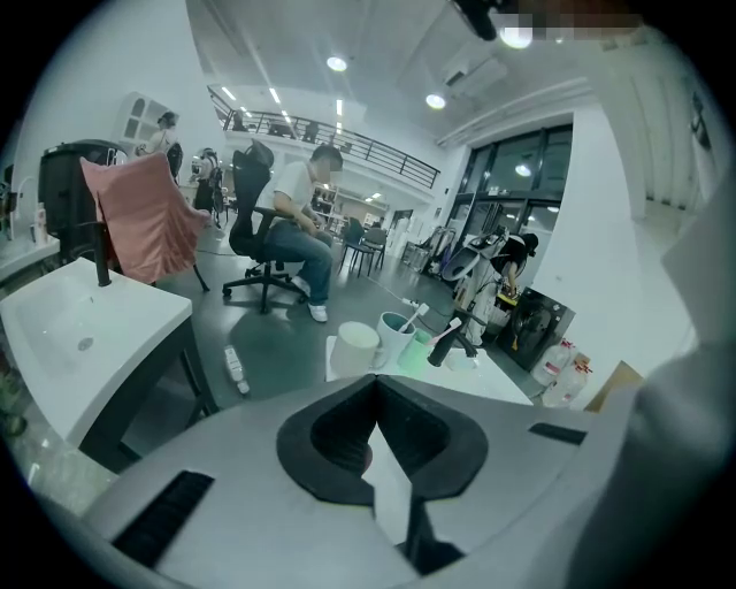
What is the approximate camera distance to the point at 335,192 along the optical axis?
520.2 cm

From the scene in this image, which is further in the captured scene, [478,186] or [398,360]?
[478,186]

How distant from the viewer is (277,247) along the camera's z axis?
39.80 inches

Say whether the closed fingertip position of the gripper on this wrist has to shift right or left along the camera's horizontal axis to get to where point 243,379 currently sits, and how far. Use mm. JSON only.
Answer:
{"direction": "left", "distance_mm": 565}

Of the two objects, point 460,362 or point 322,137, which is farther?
point 322,137

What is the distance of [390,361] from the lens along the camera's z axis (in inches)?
14.56

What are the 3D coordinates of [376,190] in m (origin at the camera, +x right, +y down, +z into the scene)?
(0.153, -3.457, 5.403)

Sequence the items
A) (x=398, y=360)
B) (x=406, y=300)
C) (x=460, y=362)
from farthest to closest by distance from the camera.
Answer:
1. (x=406, y=300)
2. (x=460, y=362)
3. (x=398, y=360)

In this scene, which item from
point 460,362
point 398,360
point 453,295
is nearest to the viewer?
point 398,360

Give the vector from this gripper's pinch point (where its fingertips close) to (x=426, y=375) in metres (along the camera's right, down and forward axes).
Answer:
(0.131, 0.163, 0.302)

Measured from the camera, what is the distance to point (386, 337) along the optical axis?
33.7 cm

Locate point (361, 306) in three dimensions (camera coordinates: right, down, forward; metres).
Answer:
(-0.104, 0.147, 1.726)

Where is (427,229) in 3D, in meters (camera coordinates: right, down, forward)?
(1.812, -2.057, 5.384)

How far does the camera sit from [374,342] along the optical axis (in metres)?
0.320

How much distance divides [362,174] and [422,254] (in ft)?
10.417

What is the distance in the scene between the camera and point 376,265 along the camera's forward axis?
3.476m

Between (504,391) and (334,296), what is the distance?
157.2cm

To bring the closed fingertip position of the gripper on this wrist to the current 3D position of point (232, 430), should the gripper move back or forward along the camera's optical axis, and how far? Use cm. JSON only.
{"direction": "back", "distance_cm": 6.2}

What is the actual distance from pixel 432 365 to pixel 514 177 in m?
4.900

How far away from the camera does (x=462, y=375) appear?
1.486 feet

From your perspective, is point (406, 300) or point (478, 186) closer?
point (406, 300)

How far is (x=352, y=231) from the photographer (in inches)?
99.67

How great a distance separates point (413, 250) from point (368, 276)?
3062mm

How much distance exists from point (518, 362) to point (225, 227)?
17.541 feet

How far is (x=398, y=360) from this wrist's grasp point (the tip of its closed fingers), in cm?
33.0

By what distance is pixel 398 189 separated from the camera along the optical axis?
528.1cm

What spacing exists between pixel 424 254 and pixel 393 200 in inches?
98.06
